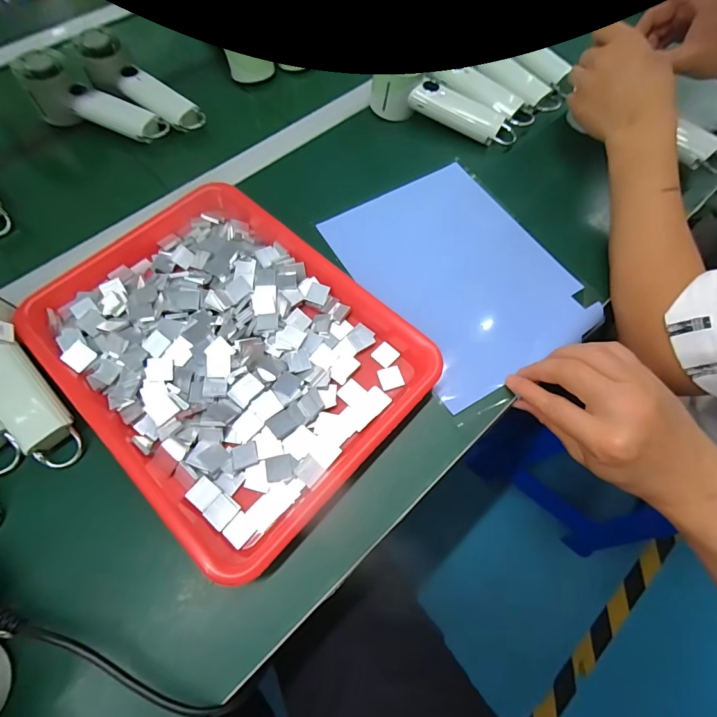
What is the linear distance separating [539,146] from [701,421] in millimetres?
390

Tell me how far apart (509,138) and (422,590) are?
3.385 ft

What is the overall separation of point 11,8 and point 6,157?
1.668 ft

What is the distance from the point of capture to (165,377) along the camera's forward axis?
339 mm

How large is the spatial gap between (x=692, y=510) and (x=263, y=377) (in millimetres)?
340

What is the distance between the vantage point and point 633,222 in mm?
375

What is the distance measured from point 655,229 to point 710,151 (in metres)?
0.19

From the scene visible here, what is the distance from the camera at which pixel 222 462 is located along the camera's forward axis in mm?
313

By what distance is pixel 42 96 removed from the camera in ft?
1.57

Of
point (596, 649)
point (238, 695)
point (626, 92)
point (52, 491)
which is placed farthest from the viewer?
point (596, 649)

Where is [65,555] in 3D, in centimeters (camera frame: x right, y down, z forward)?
(-22.0, 14.8, 29.0)

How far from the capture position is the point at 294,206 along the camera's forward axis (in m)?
0.49

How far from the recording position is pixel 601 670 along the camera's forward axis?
33.82 inches

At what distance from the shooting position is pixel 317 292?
37.6cm

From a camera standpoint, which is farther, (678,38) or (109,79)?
(109,79)

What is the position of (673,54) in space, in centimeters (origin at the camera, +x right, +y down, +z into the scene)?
(36.4, -35.3, 44.6)

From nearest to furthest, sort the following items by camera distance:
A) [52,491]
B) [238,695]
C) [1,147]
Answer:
[238,695] < [52,491] < [1,147]

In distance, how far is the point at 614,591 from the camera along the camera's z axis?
3.115ft

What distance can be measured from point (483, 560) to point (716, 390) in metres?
0.90

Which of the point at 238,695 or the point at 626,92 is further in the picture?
the point at 626,92

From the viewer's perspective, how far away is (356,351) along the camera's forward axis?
36.1 centimetres

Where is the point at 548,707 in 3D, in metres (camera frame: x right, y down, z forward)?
(0.421, 0.773, 0.852)

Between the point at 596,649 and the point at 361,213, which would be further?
the point at 596,649
